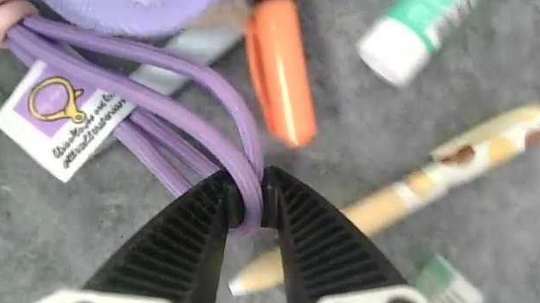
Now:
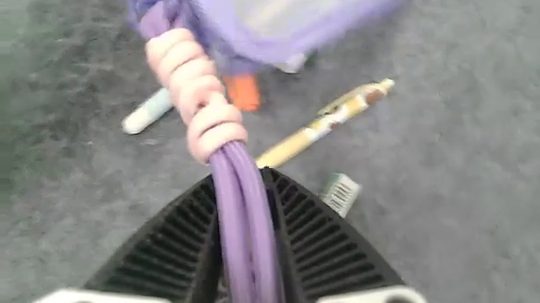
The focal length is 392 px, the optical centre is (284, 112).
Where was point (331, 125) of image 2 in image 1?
[452, 186]
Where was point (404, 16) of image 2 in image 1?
out of view
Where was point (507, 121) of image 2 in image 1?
out of view
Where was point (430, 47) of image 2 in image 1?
out of view
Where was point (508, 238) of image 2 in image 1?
out of view
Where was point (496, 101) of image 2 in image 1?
out of view
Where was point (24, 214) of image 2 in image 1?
out of view
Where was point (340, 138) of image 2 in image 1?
[460, 201]
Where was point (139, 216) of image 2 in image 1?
out of view
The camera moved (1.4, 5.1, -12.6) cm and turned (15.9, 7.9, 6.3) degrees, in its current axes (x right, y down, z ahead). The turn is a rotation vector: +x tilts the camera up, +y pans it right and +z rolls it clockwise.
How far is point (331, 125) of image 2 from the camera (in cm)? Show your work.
In image 1: (452, 186)
Lens distortion: small
Without the rotation = (452, 186) rotated by (-15.9, -7.9, -6.3) degrees = (416, 283)
Parallax in y = 283 − 125 = 158 px
Pixels from centre = 283 − 112 = 171 px
Depth = (focal length × move down − pixels from centre × move ahead) ÷ parallax = (392 × 5.1 − 171 × (-12.6)) ÷ 158 = (1999.2 − (-2154.6)) ÷ 158 = 4153.8 ÷ 158 = 26.3 cm
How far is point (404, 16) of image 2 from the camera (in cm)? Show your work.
In image 1: out of view, so can't triangulate
Depth ≈ 30.5 cm
